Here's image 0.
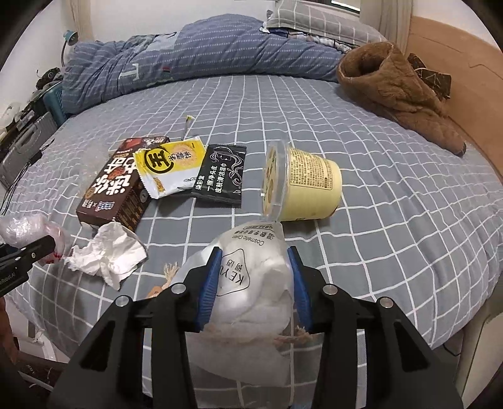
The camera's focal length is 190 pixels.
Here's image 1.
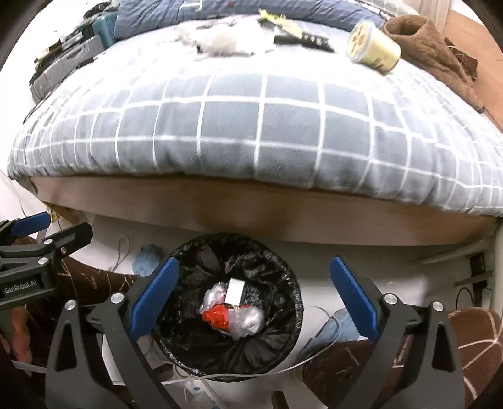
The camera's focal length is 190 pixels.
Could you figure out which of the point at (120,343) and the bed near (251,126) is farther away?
bed near (251,126)
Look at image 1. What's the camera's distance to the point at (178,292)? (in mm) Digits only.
363
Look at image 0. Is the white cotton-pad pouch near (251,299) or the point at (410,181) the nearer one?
white cotton-pad pouch near (251,299)
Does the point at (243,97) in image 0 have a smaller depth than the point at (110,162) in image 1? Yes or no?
no
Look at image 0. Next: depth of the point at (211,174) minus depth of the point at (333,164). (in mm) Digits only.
59
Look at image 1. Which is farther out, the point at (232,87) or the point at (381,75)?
point at (381,75)
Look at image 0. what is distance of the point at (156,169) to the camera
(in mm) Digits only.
214
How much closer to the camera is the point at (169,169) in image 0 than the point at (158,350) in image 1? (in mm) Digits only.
196
